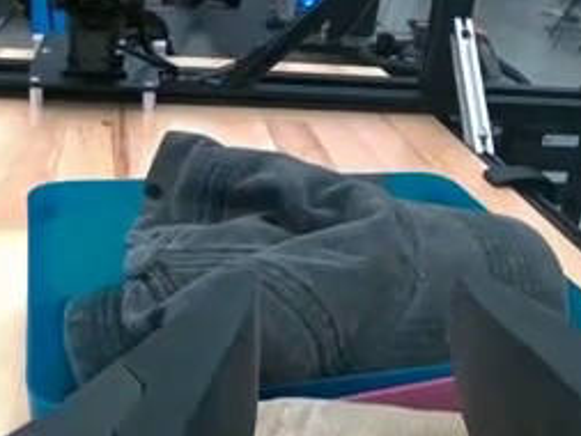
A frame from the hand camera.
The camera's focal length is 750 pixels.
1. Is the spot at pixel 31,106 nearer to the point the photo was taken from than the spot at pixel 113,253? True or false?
False.
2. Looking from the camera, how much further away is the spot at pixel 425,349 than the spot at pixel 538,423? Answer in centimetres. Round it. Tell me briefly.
24 cm.
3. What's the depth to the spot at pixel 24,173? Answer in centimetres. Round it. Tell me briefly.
It's 60 cm away.
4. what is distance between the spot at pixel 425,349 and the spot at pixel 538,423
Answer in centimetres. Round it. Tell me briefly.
About 24 cm apart.
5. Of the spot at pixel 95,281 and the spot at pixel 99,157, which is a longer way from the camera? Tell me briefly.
It's the spot at pixel 99,157.
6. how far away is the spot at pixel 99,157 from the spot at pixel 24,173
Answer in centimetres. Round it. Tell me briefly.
Approximately 7 cm.
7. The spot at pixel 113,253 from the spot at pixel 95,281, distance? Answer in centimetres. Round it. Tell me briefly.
roughly 2 cm
